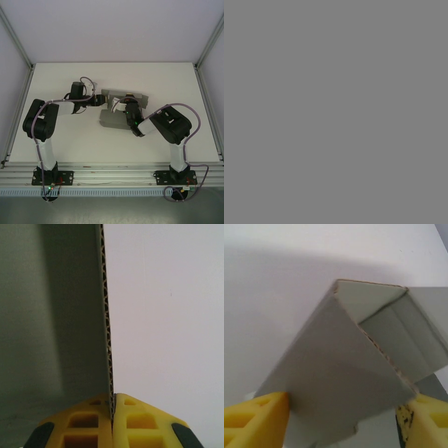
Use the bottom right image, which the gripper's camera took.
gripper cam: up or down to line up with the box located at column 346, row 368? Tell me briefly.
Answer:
Up from the camera's view.
